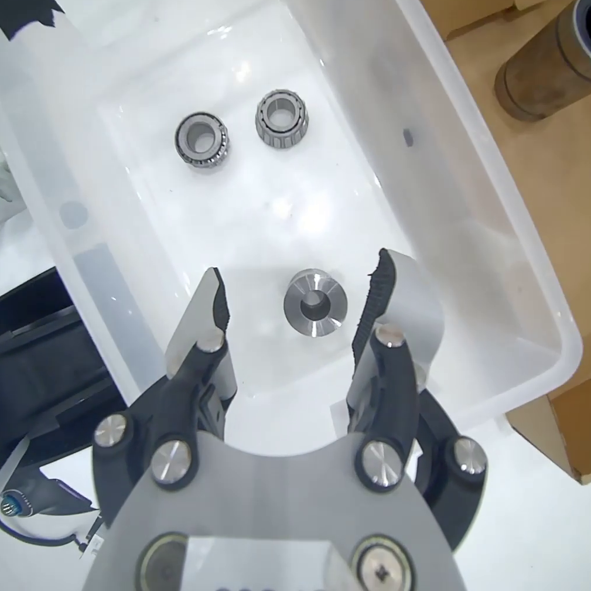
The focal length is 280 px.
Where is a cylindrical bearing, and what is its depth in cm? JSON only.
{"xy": [282, 119], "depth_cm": 19.9}
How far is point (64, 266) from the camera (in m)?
0.123
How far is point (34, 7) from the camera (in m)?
0.132
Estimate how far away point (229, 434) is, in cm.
22.2
